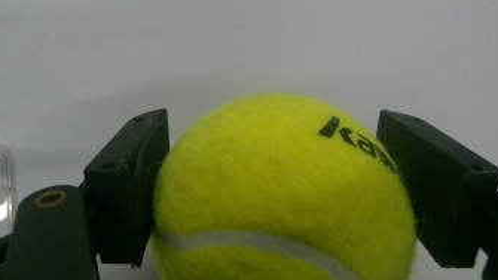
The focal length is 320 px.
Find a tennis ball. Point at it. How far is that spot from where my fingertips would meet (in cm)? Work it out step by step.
Where the fingertips would meet: at (268, 134), depth ~ 11.2 cm
Tennis ball: at (284, 230), depth ~ 5.7 cm
Ahead = object depth - fingertip depth = 5.7 - 11.2 = -5.5 cm
Right of the fingertips ~ -0.2 cm
Down from the fingertips ~ 1.6 cm
Distance = sqrt(ahead**2 + right**2 + down**2) = sqrt((-5.5)**2 + (-0.2)**2 + 1.6**2) = 5.7 cm
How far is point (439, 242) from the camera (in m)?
0.076
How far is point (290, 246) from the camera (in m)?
0.057
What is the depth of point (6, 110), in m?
0.127
